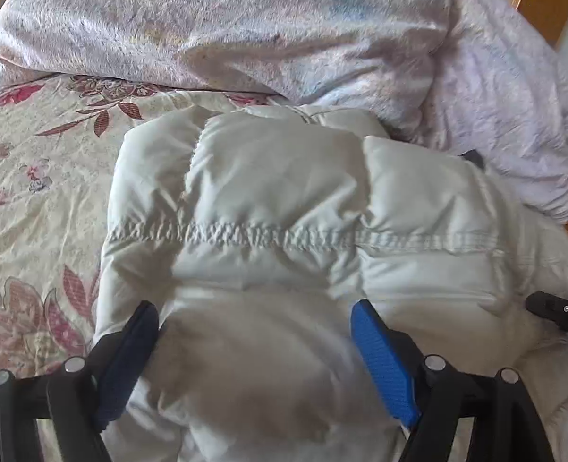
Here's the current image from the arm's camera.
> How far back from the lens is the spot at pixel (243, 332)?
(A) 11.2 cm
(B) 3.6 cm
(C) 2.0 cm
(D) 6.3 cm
A
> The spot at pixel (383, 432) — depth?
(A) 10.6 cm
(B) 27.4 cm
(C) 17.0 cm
A
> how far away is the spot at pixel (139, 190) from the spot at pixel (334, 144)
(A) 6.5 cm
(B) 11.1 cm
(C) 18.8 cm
B
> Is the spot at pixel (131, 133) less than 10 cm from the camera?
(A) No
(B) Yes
A
